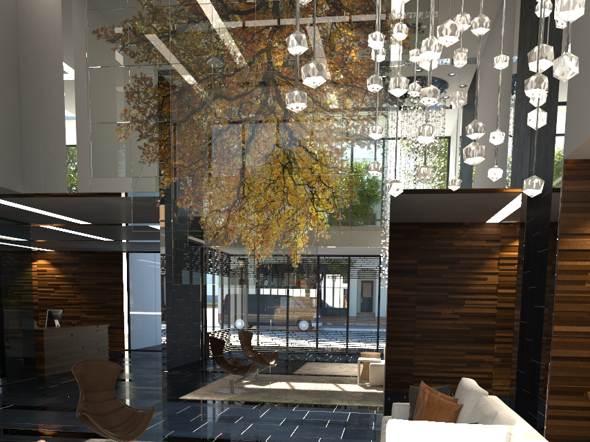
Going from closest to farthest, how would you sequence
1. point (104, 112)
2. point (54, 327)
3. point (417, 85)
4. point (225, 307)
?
point (417, 85) < point (104, 112) < point (225, 307) < point (54, 327)

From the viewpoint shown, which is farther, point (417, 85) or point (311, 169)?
point (311, 169)

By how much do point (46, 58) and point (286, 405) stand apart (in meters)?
5.17

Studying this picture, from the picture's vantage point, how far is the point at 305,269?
725 centimetres

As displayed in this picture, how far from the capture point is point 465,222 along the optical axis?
9897mm

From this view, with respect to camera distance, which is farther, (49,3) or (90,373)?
(49,3)

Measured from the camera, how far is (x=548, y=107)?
639 cm

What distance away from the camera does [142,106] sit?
6816 millimetres

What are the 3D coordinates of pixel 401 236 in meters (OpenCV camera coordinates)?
(1.76, 0.26, 10.02)

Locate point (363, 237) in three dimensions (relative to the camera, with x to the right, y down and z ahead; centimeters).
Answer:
(81, 20, 719)

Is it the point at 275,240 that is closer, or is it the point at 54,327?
the point at 275,240

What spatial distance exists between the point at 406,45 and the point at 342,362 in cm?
342

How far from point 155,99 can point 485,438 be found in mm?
5171

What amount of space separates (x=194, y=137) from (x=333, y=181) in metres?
1.54

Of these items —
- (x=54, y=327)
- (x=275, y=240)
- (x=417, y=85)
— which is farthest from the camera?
(x=54, y=327)

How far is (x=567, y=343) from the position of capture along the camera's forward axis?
5396mm

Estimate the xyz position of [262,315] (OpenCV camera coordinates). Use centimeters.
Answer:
(-40, 113, 726)

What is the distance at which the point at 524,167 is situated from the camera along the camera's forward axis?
23.0ft

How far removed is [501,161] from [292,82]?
249cm

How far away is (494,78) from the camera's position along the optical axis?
7206 mm

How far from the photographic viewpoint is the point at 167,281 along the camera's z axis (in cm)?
750

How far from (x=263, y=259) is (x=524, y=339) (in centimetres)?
302

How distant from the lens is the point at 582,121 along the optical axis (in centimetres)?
519
